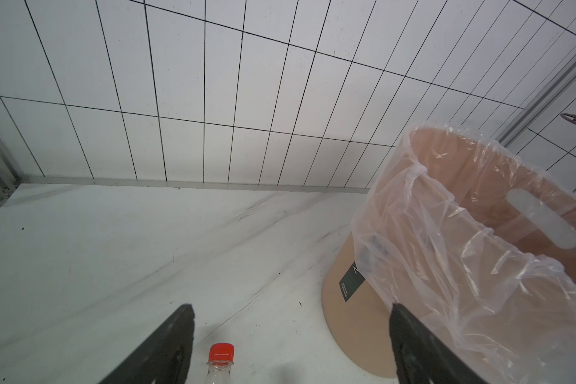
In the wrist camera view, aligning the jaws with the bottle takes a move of 7.2 cm left and 19.2 cm down.
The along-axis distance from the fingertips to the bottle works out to 8.9 cm.
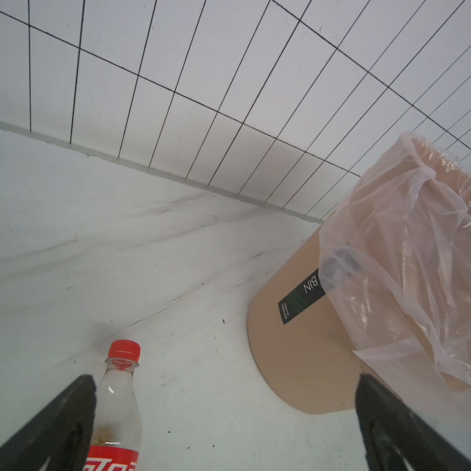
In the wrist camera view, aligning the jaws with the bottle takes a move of 7.9 cm left and 14.0 cm down.
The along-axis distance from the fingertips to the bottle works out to 6.5 cm.
